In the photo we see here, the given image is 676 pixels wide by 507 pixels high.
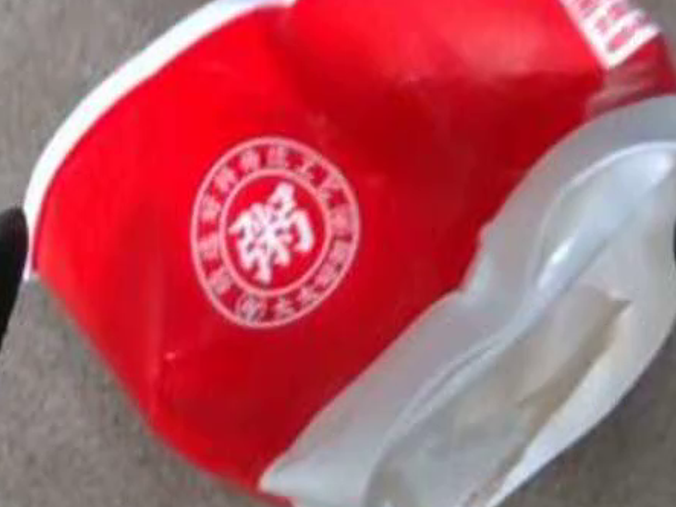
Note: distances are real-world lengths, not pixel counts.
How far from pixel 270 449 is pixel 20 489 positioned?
8.8 cm

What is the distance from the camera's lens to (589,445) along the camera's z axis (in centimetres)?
19.9

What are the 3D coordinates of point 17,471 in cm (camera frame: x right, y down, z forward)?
(-9.1, 4.6, 20.6)

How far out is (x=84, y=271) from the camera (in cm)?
17.4

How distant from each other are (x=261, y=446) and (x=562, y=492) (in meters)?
0.083

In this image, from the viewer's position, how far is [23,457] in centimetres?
20.7

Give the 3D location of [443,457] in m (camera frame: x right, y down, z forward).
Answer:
(0.023, 0.034, 0.171)

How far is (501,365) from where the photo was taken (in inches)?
6.60

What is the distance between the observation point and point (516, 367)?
170 mm

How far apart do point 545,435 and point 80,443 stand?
125mm

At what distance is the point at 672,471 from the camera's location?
0.647 feet

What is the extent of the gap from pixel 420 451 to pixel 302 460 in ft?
0.086

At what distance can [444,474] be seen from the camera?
17.2 cm

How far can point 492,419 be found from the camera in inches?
6.83

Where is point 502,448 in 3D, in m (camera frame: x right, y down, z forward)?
(0.038, 0.034, 0.177)

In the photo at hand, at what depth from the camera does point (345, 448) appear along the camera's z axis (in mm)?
161
